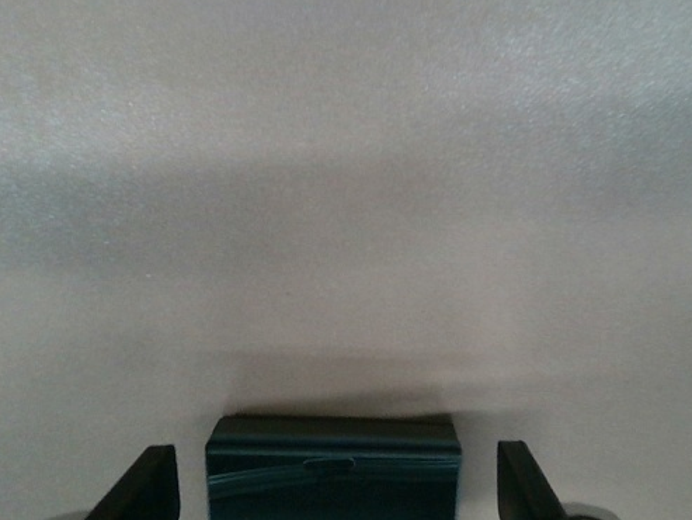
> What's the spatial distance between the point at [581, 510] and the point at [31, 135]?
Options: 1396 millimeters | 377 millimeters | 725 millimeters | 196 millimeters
196 millimeters
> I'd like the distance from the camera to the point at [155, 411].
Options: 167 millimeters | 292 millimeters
167 millimeters
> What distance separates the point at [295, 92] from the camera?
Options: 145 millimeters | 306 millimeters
145 millimeters
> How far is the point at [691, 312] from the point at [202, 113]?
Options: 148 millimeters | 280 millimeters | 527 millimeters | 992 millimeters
148 millimeters
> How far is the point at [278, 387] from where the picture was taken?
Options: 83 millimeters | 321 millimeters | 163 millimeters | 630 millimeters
163 millimeters
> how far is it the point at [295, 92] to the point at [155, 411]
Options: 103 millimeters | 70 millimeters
103 millimeters
